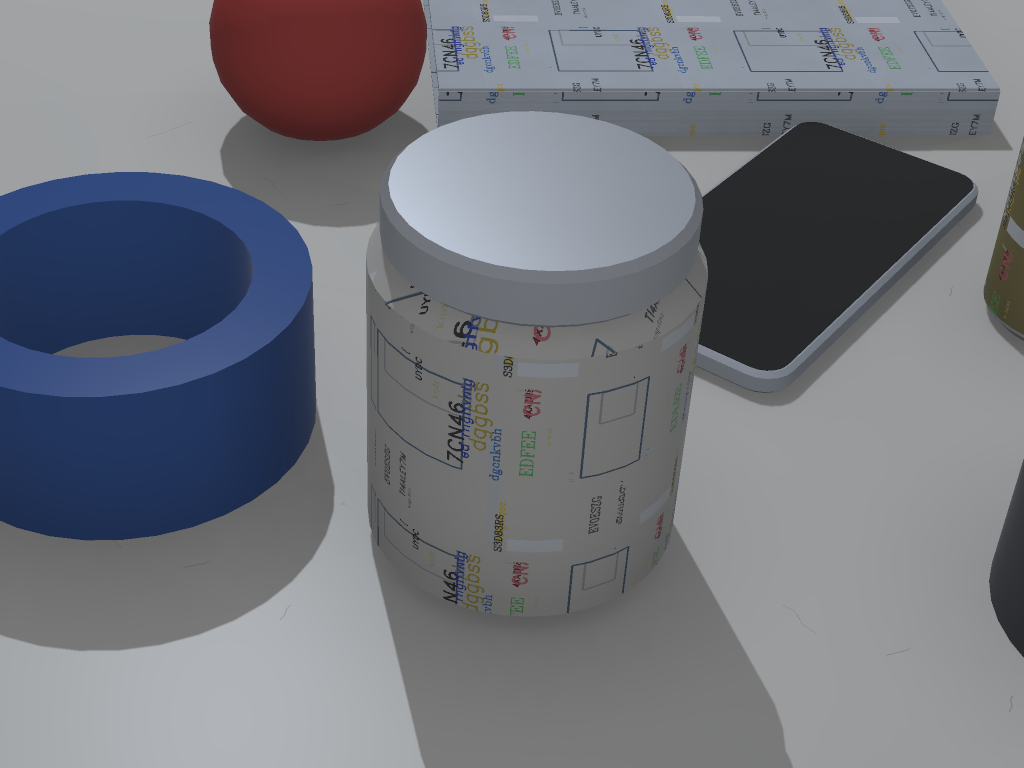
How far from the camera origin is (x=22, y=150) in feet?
1.966

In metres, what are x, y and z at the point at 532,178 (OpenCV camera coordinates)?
(0.005, -0.048, 0.393)

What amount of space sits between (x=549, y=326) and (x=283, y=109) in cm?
24.2

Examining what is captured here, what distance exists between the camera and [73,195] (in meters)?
0.487

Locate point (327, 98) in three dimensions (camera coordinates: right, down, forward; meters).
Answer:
(-0.063, -0.098, 0.576)

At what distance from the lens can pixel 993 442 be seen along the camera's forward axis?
0.494m

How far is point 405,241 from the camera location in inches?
14.76

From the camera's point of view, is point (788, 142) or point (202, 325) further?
point (788, 142)

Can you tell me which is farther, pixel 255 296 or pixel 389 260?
pixel 255 296

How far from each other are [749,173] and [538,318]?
246mm

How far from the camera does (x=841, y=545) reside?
0.455 metres

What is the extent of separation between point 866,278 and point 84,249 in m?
0.245

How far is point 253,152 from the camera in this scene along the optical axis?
60.6 centimetres

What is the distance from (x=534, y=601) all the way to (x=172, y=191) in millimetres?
169

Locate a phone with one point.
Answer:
(812,247)

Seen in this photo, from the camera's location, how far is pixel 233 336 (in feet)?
1.432

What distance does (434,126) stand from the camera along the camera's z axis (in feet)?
2.057
